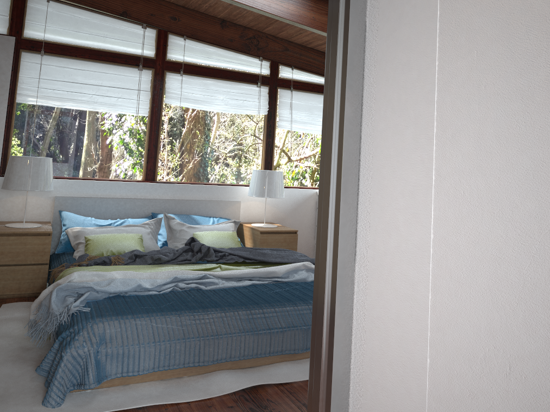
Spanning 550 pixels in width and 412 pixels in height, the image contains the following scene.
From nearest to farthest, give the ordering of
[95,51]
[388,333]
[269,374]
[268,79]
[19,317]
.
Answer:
[388,333] < [269,374] < [19,317] < [95,51] < [268,79]

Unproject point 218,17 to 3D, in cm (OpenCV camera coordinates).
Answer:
(-65, -214, 515)

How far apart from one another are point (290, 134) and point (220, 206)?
4.12ft

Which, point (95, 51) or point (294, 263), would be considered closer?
point (294, 263)

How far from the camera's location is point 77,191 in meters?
4.58

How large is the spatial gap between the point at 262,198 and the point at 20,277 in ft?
8.25

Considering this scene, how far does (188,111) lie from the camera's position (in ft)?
16.7

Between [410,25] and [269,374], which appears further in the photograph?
[269,374]

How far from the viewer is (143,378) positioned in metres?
2.60

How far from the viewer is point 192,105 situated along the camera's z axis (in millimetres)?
5076

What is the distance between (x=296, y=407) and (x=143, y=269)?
148cm

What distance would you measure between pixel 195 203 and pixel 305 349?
8.12 feet

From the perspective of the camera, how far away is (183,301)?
3023mm

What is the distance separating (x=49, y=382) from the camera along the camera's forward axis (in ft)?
8.04

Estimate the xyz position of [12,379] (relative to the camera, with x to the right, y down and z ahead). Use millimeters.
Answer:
(-1292, 840, 2529)

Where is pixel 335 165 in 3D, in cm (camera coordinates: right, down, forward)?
(14, -9, 110)

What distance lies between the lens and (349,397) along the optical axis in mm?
1145

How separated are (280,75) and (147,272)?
3128 millimetres

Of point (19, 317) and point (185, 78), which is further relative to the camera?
point (185, 78)

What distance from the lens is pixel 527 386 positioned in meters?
0.75

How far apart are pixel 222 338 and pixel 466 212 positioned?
214 centimetres

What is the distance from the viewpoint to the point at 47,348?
2.93 m

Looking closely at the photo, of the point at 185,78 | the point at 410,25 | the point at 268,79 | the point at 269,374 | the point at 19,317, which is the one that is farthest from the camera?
the point at 268,79
